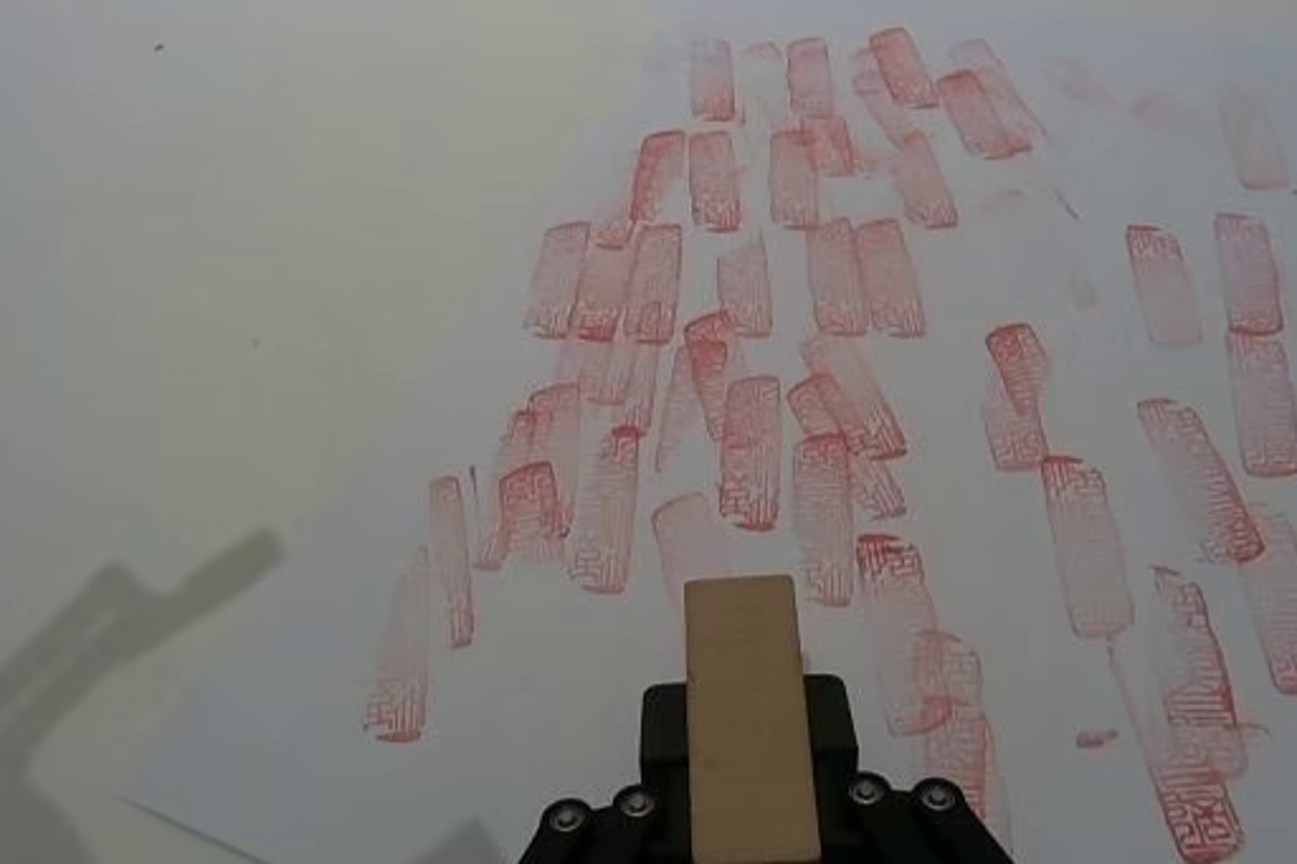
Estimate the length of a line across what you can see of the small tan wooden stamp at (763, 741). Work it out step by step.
Physical size ≈ 1.9 cm
Endpoints: (687, 745), (808, 739)
Size in the image = sqrt((808 - 687)^2 + (745 - 739)^2) = 121 px
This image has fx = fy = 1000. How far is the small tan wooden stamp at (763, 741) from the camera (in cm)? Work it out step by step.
Depth = focal length * physical size / size in the image = 1000 * 1.9 / 121 = 15.7 cm
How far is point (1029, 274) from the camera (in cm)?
22.2
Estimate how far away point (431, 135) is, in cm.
26.5
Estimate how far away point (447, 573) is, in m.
0.205
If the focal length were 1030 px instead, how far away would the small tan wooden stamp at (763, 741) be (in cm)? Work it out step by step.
Depth = focal length * physical size / size in the image = 1030 * 1.9 / 121 = 16.2 cm
